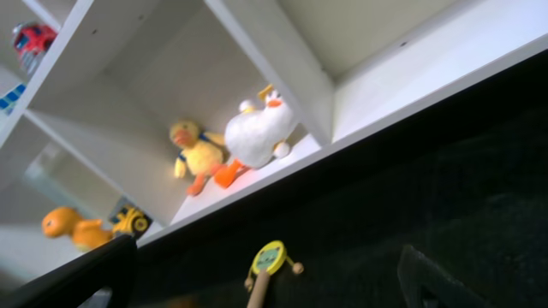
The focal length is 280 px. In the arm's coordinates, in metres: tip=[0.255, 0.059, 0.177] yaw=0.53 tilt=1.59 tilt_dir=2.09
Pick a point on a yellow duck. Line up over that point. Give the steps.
Yellow duck: at (200, 155)
Spot straight below the gripper: below the picture
Offset right in the picture ≈ -0.196 m
Offset up in the picture ≈ 0.360 m
Picture right, in the arm's axes = (cos(yaw), sin(yaw)) = (cos(0.53), sin(0.53)) = (0.863, 0.506)
Picture up, in the arm's axes = (-sin(yaw), cos(yaw)) = (-0.506, 0.863)
Move = offset right · picture right + offset up · picture up = -0.196 · (0.863, 0.506) + 0.360 · (-0.506, 0.863) = (-0.351, 0.212) m
Target = tip + move = (0.255, 0.059) + (-0.351, 0.212) = (-0.096, 0.271) m
Distance to move = √((-0.351)² + 0.212²) = 0.410 m
Lined up to begin with (within 0.02 m)? 0.410 ≥ 0.02, so no
